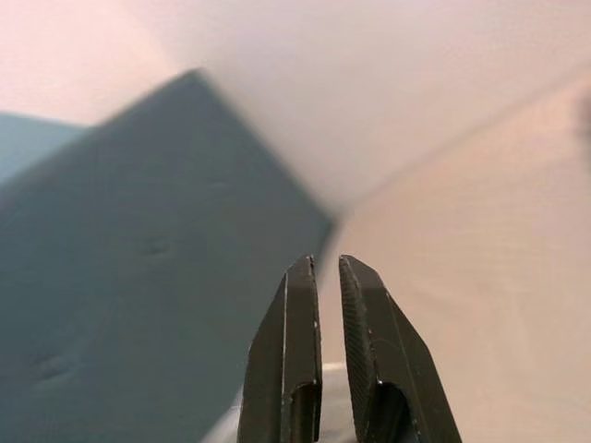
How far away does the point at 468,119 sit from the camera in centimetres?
80.4

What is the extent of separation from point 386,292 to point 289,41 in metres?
0.837

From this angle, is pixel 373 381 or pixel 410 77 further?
pixel 410 77

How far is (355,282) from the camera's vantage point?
9.2 centimetres

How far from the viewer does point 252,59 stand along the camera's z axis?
2.845ft

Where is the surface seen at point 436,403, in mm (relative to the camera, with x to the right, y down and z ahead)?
(25, 33, 65)

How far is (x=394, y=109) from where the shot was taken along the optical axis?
2.708ft

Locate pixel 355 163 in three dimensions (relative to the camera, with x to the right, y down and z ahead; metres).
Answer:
(0.147, -0.133, 0.919)

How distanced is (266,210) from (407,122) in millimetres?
372

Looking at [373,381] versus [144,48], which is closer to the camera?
[373,381]

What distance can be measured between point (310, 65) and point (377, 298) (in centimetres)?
82.8

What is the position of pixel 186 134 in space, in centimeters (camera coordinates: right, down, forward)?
(-23.2, -17.6, 78.3)

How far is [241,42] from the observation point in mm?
854

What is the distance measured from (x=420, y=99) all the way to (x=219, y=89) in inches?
18.21

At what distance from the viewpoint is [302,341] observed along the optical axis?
0.242 ft

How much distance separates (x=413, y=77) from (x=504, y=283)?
480 millimetres

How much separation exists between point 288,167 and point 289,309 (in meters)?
0.863

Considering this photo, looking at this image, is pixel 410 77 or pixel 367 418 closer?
pixel 367 418

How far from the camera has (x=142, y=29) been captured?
0.870m

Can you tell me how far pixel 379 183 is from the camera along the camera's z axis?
0.926 meters

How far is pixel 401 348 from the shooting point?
0.073 metres
